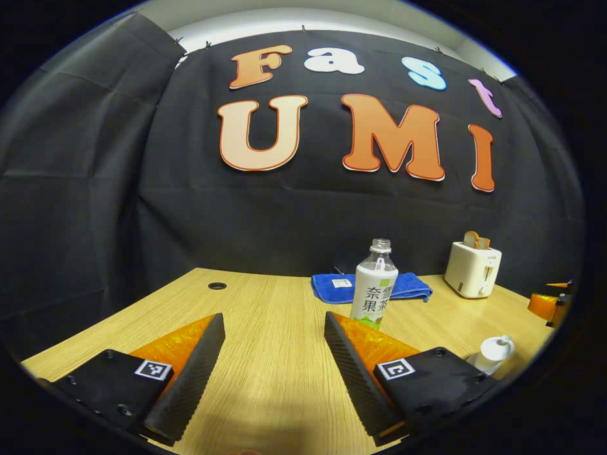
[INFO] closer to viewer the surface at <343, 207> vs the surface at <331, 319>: the surface at <331, 319>
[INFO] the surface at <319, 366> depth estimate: 27.0 cm
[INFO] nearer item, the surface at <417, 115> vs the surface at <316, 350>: the surface at <316, 350>
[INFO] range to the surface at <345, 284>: 61.9 cm
